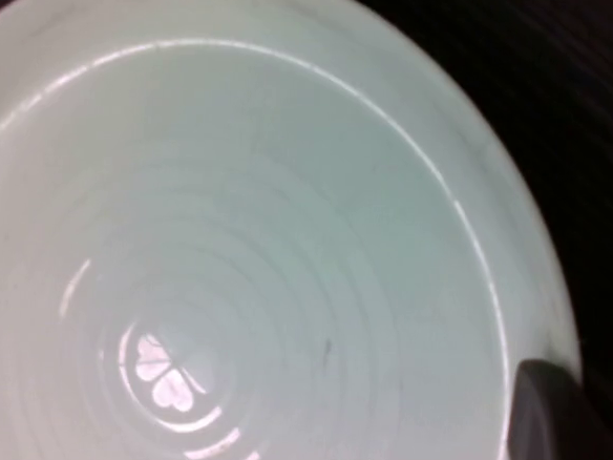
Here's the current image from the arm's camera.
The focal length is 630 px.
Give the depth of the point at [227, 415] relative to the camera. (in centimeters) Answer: 16
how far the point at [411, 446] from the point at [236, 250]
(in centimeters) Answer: 6
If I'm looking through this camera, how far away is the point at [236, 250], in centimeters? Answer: 16
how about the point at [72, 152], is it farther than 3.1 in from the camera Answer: yes
